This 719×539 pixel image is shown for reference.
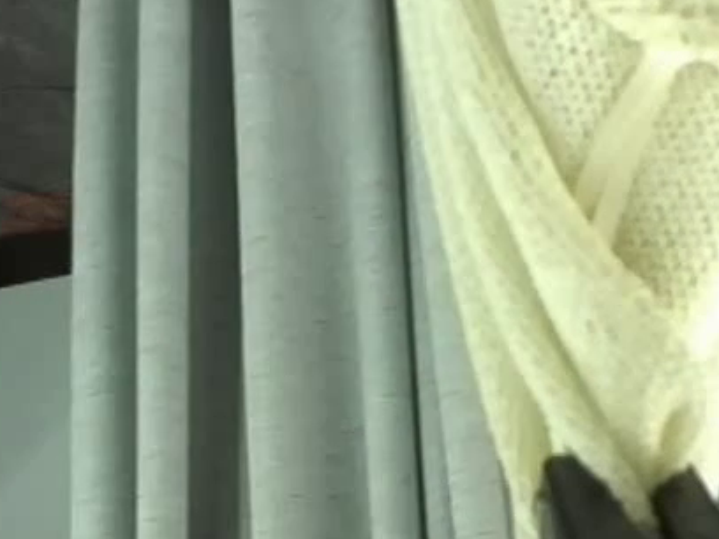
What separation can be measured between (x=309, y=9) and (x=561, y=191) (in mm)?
1590

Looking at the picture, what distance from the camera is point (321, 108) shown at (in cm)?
166.9

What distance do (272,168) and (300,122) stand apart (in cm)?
8.0

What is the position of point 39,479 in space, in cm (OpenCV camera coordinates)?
(-75.2, 49.6, 301.4)

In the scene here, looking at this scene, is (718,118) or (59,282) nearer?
(718,118)

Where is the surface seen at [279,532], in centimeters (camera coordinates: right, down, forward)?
(-9.1, 30.0, 145.1)

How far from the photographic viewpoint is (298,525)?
4.749ft

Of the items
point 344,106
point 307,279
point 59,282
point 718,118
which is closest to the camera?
point 718,118

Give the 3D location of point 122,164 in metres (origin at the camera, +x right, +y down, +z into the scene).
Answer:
(-0.323, -0.141, 1.783)

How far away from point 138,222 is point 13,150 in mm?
1463

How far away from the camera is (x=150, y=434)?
1.53 meters

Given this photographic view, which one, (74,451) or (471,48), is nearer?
(471,48)

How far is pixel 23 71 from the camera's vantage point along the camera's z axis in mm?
2806

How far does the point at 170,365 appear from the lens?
1558mm

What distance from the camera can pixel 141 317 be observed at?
1611 mm

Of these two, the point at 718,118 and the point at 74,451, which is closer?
the point at 718,118

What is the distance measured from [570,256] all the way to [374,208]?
1432 millimetres

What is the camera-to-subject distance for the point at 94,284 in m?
1.70

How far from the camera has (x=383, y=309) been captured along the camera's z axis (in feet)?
5.05

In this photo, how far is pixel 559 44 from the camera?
0.17m

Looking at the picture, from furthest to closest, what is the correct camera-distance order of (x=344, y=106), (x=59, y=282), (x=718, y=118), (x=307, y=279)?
(x=59, y=282), (x=344, y=106), (x=307, y=279), (x=718, y=118)

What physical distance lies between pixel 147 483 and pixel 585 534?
1.41 m
